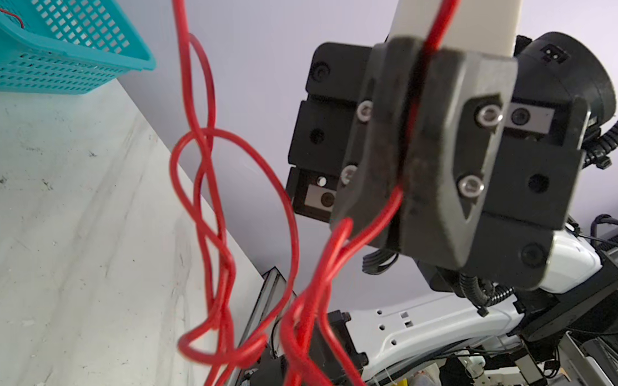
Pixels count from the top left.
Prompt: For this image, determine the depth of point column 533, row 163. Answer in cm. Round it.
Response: 14cm

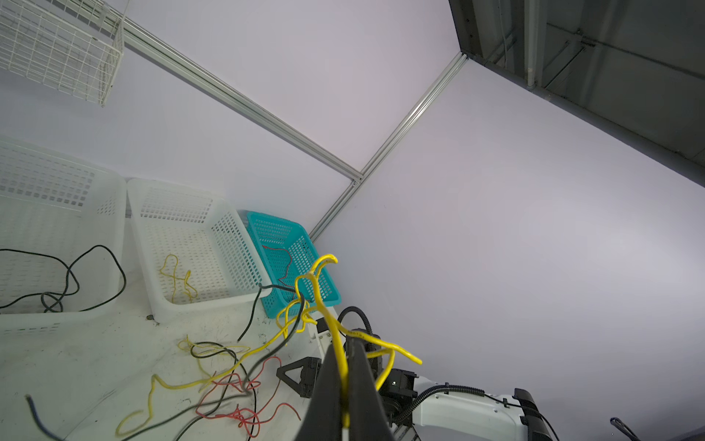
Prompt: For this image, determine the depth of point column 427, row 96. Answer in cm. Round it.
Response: 92cm

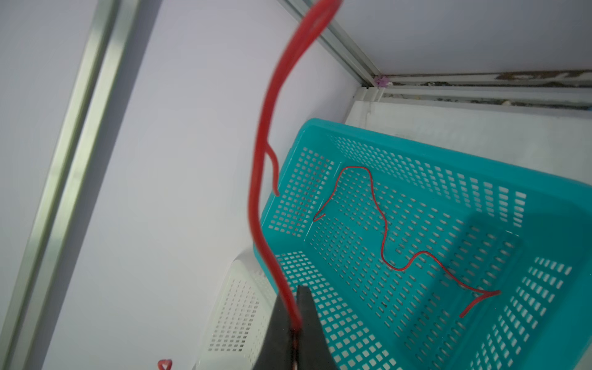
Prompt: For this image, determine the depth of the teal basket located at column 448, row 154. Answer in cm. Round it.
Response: 20cm

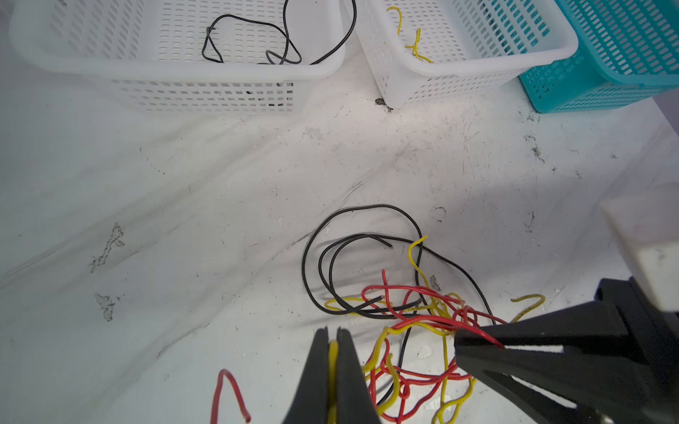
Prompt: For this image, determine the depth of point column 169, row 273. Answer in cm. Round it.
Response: 24cm

